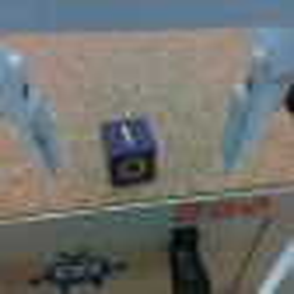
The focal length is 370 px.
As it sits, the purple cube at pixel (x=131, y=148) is 0.036 meters tall.
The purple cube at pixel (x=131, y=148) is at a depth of 0.259 meters.
